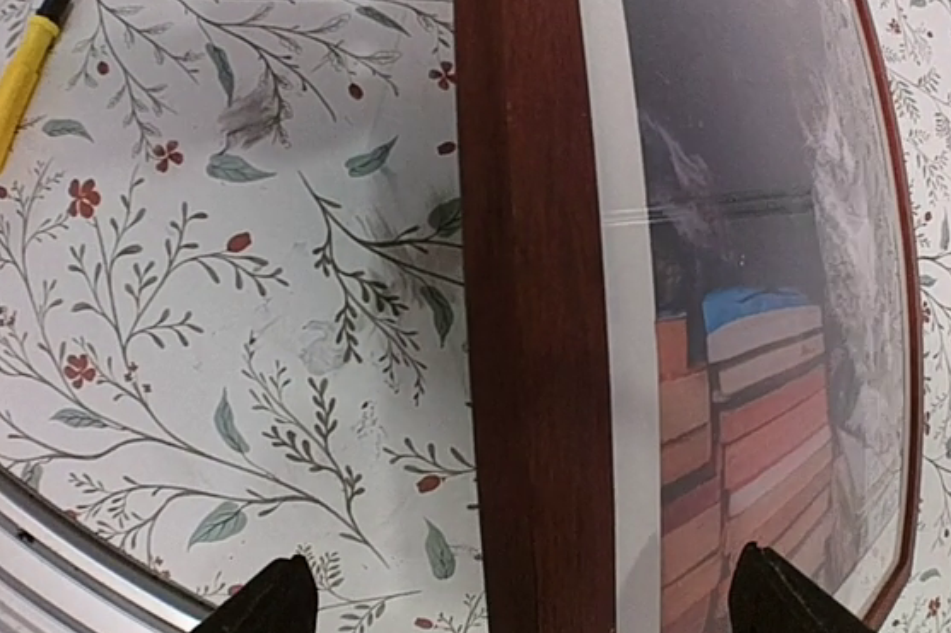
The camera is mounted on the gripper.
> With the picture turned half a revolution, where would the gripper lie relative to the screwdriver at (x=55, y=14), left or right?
left
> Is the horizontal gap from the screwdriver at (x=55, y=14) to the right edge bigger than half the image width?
yes
